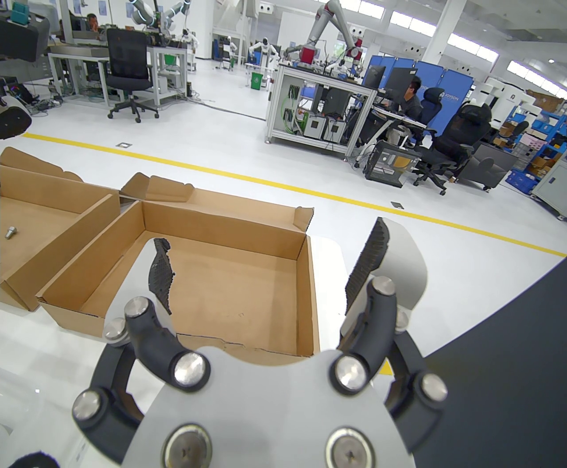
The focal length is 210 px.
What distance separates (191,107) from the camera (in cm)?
326.3

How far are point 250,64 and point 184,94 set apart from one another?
9.151 ft

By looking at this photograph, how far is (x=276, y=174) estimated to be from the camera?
2137 millimetres

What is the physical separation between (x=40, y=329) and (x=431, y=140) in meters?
4.063

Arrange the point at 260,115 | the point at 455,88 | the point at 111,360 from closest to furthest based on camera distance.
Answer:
the point at 111,360
the point at 260,115
the point at 455,88

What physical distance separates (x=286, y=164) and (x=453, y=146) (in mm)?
2129

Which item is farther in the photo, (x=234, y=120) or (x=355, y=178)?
(x=234, y=120)

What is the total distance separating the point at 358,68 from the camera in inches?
102.04

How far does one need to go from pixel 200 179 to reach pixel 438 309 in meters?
2.008

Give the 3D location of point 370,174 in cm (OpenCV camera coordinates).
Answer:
(111.8, -59.2, 240.7)

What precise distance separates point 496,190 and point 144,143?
16.867 feet

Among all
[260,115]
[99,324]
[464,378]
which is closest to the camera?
[99,324]

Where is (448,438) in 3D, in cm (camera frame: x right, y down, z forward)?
(49.7, 59.4, 51.3)

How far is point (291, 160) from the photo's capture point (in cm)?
244.3

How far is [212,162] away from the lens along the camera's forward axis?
2092 millimetres

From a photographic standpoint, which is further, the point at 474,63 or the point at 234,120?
the point at 474,63

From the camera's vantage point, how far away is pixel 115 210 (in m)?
0.399

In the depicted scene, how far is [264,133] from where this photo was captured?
292.7 centimetres

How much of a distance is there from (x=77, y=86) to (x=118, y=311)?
4589 mm

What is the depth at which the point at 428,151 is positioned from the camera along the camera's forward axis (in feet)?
8.735

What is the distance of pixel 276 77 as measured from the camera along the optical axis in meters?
2.318

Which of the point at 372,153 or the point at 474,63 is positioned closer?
the point at 372,153

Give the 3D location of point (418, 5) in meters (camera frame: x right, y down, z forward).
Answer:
(3.567, -5.348, 4.509)
